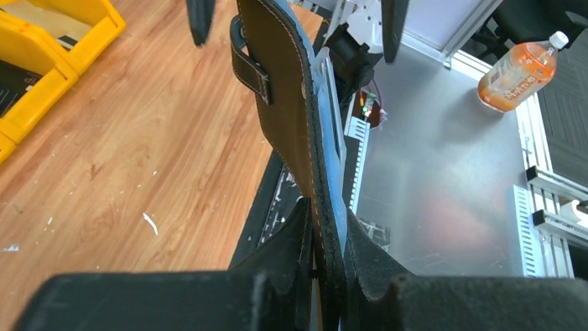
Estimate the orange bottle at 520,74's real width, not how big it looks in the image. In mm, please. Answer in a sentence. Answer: The real-world width of the orange bottle at 520,74 is close to 105 mm.
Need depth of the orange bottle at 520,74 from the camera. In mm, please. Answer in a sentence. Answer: The orange bottle at 520,74 sits 767 mm from the camera.
